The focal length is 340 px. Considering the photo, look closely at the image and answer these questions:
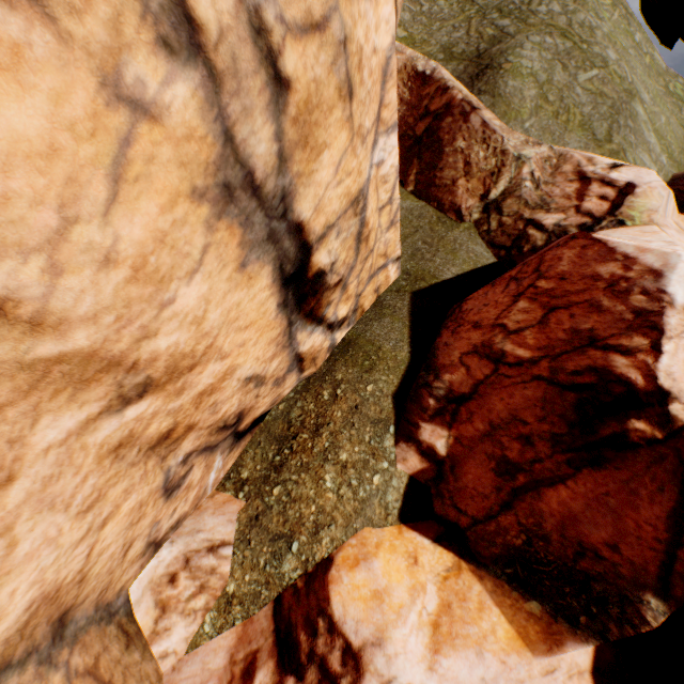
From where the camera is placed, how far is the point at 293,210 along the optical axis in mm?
4945

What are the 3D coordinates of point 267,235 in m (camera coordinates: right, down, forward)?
(-1.03, -1.47, 4.74)

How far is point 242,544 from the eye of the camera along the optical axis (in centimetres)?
694

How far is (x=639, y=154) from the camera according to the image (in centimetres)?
1364

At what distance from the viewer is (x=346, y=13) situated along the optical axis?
4.09m

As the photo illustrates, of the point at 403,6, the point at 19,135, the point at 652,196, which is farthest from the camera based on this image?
the point at 403,6

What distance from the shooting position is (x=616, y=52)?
50.1ft

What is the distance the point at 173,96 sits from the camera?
2.80 meters

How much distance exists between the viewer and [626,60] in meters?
15.3

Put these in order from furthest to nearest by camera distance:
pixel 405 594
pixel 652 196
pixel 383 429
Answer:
1. pixel 652 196
2. pixel 383 429
3. pixel 405 594

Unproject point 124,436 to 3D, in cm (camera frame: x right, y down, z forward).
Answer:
(-276, 120, 434)

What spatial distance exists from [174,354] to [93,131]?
2.54 metres

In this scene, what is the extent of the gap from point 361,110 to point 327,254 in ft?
7.80

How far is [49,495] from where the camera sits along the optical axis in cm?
360

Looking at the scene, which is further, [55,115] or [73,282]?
[73,282]

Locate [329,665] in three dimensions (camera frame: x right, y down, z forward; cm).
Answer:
(-19, 511, 541)

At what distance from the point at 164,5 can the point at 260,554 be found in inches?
312

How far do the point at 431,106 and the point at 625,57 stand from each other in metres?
10.6

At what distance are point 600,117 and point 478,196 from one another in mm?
7266

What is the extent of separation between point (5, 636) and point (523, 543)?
24.8 feet

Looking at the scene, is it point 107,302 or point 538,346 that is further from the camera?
point 538,346

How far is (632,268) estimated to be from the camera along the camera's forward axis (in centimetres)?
699

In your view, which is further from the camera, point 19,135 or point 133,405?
point 133,405
